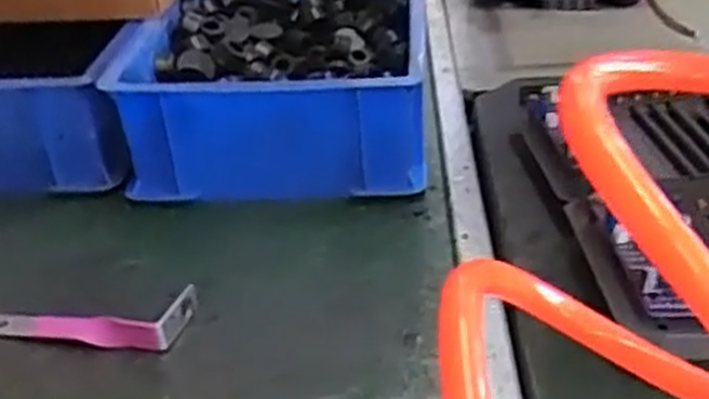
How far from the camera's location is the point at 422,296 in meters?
0.475

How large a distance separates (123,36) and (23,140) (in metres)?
0.097

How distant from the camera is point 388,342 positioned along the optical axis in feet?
1.472

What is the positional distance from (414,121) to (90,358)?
0.749ft

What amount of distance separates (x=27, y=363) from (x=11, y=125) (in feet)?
0.583

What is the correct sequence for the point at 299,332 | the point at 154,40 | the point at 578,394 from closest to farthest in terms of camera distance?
the point at 578,394, the point at 299,332, the point at 154,40

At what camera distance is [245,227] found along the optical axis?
559 mm

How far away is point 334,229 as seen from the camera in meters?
0.556

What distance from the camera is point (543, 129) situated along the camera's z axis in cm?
59.2

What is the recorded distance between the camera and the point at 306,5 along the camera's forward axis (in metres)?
0.724

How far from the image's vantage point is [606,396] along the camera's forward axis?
38.8 cm

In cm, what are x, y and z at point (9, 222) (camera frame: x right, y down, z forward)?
(-22.0, 1.6, 58.6)

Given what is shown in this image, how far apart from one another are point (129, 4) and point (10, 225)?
0.169m

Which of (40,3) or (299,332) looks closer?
(299,332)

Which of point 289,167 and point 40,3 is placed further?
point 40,3

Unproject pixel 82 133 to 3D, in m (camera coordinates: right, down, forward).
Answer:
(-0.168, -0.040, 0.567)

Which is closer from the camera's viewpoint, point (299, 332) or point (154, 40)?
point (299, 332)

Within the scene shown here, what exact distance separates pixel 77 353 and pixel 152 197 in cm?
14.4

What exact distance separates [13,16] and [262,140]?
0.229 m

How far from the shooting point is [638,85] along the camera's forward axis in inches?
7.19

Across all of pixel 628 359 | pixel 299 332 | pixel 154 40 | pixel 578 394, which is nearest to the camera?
pixel 628 359

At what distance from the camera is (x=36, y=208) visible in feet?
1.942

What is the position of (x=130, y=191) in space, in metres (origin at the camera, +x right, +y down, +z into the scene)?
(-0.142, -0.004, 0.578)
